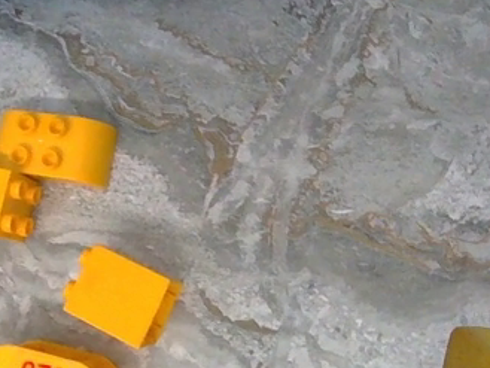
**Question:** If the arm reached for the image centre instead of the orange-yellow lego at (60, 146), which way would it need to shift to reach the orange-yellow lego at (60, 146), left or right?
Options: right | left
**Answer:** left

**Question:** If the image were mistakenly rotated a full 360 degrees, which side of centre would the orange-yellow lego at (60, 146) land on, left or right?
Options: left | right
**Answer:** left

